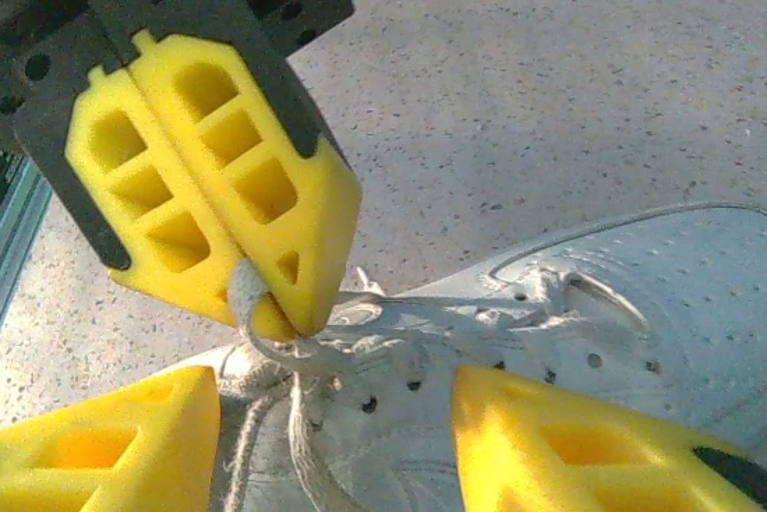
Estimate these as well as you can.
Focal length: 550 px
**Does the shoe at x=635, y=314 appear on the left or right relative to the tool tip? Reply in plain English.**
With the gripper as reference, the shoe at x=635, y=314 sits to the right.

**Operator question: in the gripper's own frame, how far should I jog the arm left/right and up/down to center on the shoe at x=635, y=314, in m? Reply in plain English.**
Aligning the claw with the shoe at x=635, y=314 in the gripper's frame takes 0.084 m to the right and 0.025 m down.

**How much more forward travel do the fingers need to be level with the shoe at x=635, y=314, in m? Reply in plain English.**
Only counting the approach direction, the shoe at x=635, y=314 is forward of the fingertip plane by 0.052 m.

